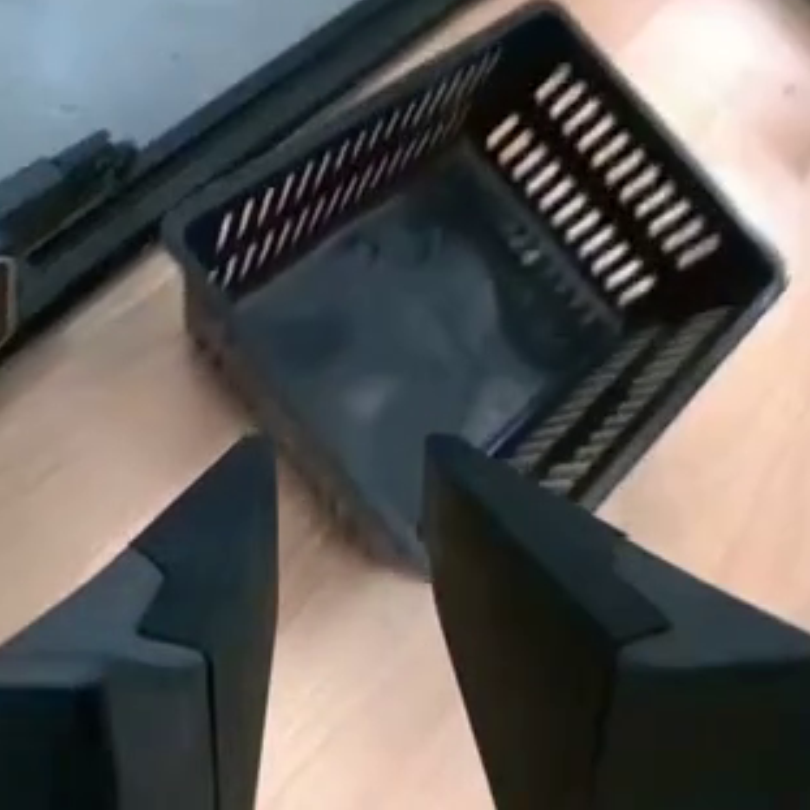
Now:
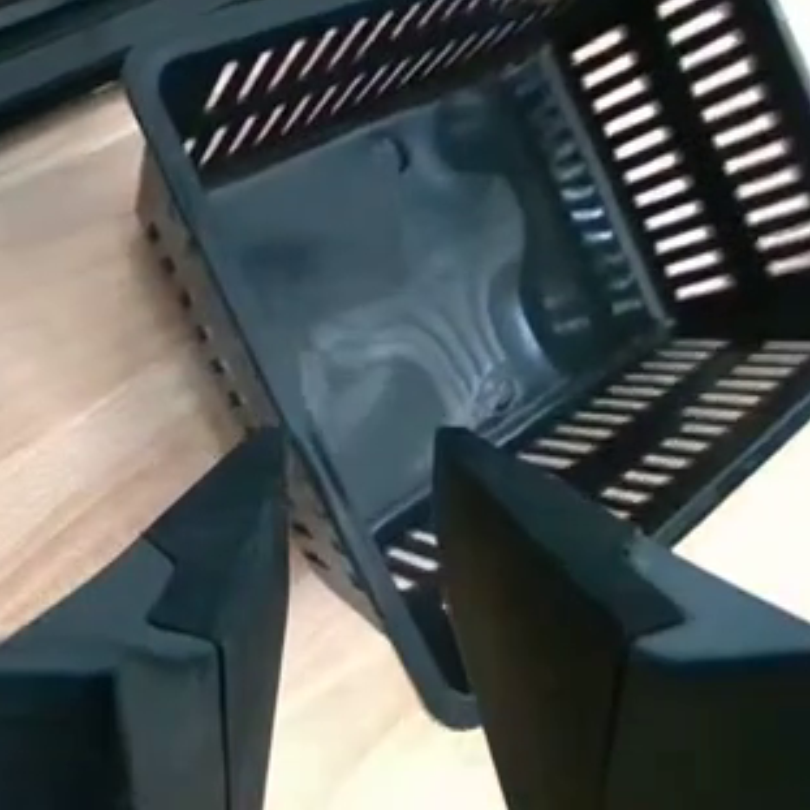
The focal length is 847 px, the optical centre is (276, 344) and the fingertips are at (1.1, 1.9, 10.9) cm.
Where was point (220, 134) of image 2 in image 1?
[232, 262]
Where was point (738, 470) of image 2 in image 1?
[667, 411]
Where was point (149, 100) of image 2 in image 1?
[181, 248]
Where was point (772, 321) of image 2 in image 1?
[693, 302]
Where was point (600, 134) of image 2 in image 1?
[523, 195]
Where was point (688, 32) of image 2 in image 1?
[562, 106]
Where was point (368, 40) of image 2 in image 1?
[320, 172]
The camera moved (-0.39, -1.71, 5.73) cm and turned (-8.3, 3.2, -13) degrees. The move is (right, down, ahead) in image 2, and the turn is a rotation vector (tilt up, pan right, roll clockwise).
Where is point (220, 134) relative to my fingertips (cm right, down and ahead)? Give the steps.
In image 1: (232, 262)
Lens distortion: small
Corrected for the turn = (232, 262) rotated by (8.3, -3.2, 13) degrees = (217, 122)
Shift in y = 122 - 134 = -12 px
Pixels from centre = 122 - 344 = -222 px
Depth = (focal length · move down - pixels from centre · move ahead) / shift = (847 · (-1.71) - (-222) · 5.73) / (-12) = (-1448.37 - (-1272.06)) / (-12) = -176.31 / (-12) = 14.7 cm
Right of the camera = (x - centre x) · depth / focal length = (220 - 276) · 14.7 / 847 = -1.0 cm
Down from the camera = (y - centre y) · depth / focal length = (134 - 344) · 14.7 / 847 = -3.6 cm
From the fingertips = (right, down, depth) - fingertips = (-1.0, -3.6, 14.7) - (1.1, 1.9, 10.9) = (-2.1, -5.5, 3.8) cm
Between the fingers? no
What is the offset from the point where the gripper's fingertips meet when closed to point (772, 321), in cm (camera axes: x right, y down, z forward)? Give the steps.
In image 1: (693, 302)
Lens distortion: small
Corrected for the turn = (693, 302) rotated by (8.3, -3.2, 13) degrees = (652, 270)
Shift in x = 652 - 772 = -120 px
Pixels from centre = 652 - 276 = 376 px
Depth = (focal length · move right - pixels from centre · move ahead) / shift = (847 · (-0.39) - 376 · 5.73) / (-120) = (-330.33 - 2154.48) / (-120) = -2484.81 / (-120) = 20.7 cm
Right of the camera ≈ 12.3 cm
Down from the camera ≈ -0.6 cm
From the fingertips = (right, down, depth) - fingertips = (12.3, -0.6, 20.7) - (1.1, 1.9, 10.9) = (11.2, -2.5, 9.8) cm
Between the fingers? no
